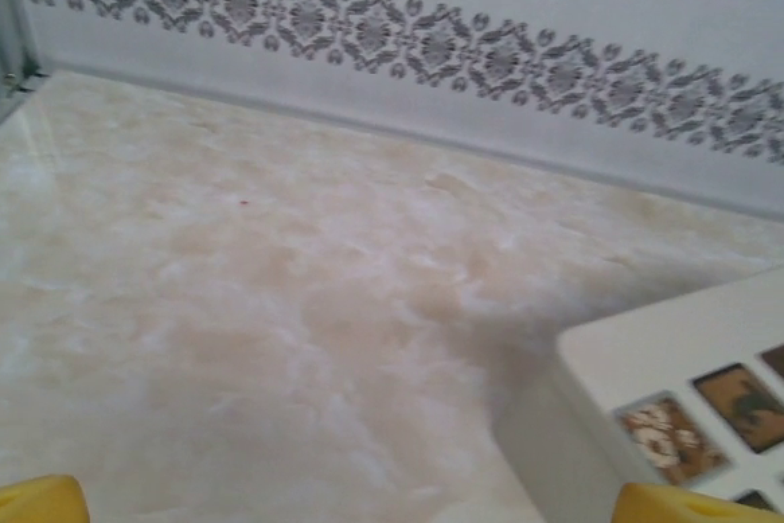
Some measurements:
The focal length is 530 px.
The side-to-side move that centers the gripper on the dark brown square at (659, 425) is 13.1 cm right.
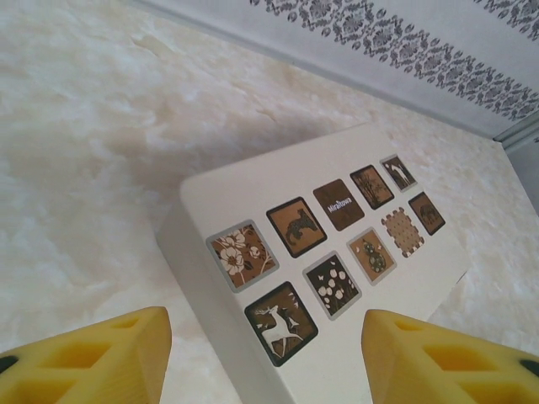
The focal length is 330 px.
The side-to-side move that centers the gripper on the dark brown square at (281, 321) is 1.0 cm right.
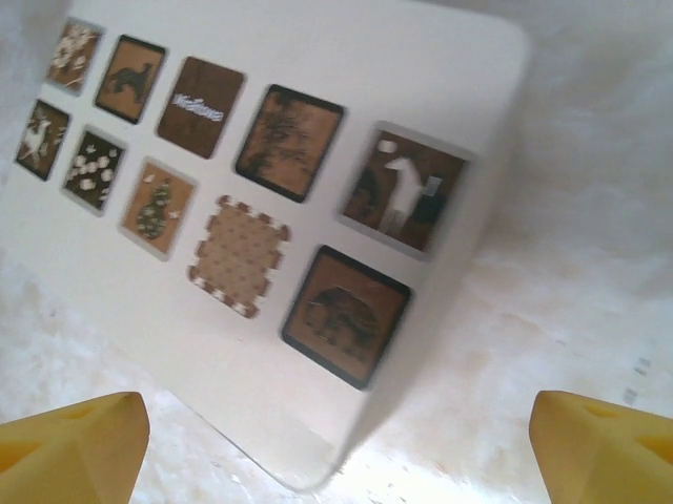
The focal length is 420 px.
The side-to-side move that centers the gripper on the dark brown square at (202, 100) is 5.9 cm left.
